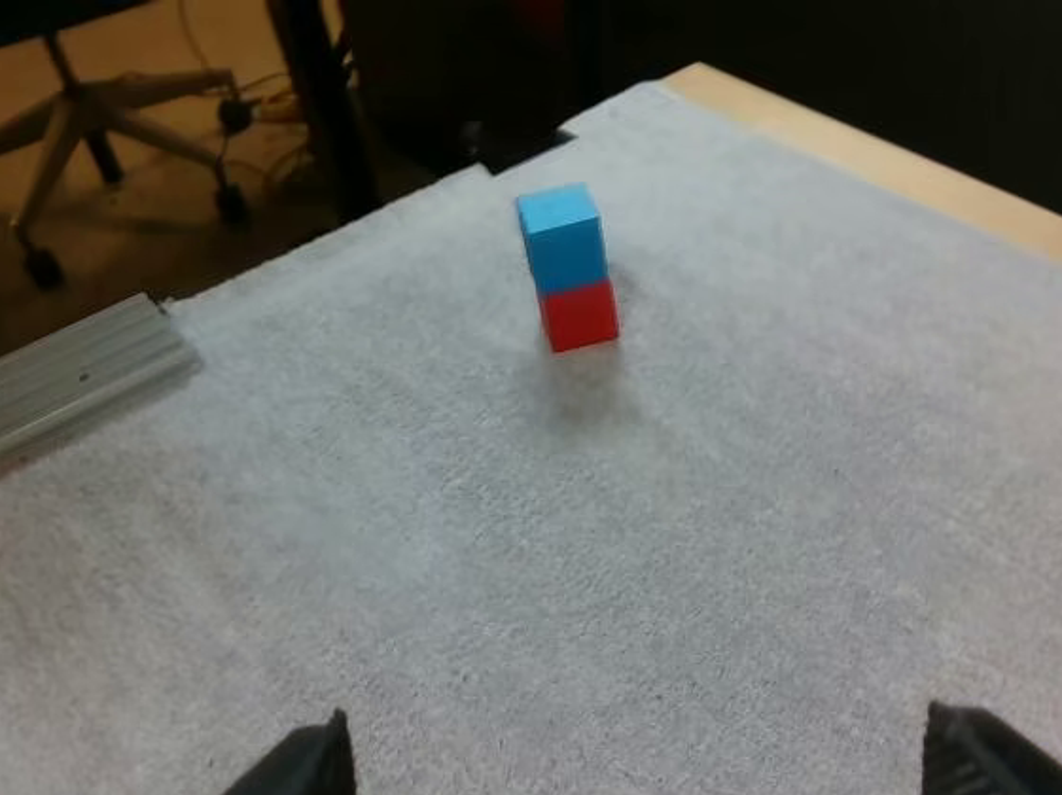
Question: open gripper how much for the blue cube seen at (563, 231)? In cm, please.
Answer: 3.9

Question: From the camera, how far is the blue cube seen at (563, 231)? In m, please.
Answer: 0.595

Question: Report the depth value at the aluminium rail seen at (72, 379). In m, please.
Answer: 0.667

